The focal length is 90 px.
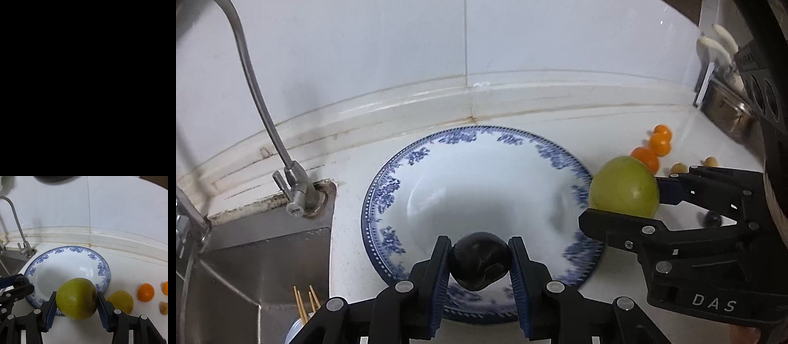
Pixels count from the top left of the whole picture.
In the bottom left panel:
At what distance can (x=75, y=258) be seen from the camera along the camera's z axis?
0.266 metres

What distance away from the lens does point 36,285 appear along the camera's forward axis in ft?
0.642

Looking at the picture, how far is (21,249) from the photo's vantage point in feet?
0.915

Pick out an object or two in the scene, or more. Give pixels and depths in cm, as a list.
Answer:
- yellow fruit [121, 301]: 12.6 cm
- green apple [76, 298]: 8.5 cm
- blue-patterned white plate [69, 264]: 25.0 cm

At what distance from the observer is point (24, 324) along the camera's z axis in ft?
0.176

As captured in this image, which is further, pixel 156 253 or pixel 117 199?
pixel 156 253

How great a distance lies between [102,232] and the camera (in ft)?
0.971

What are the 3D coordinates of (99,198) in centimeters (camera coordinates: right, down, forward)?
(4.7, -17.8, 22.6)

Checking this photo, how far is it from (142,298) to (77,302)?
0.146 metres

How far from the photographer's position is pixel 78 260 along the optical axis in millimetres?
261

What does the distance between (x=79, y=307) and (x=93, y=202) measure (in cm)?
26.9

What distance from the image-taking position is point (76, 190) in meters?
0.224

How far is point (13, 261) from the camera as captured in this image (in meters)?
0.310

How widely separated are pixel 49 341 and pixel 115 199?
1.181 feet

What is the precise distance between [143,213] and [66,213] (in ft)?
0.801

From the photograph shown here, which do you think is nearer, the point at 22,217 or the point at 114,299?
the point at 114,299

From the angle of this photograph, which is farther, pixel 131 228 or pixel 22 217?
pixel 22 217

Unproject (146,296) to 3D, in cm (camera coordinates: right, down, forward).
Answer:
(12.5, 6.7, 14.5)
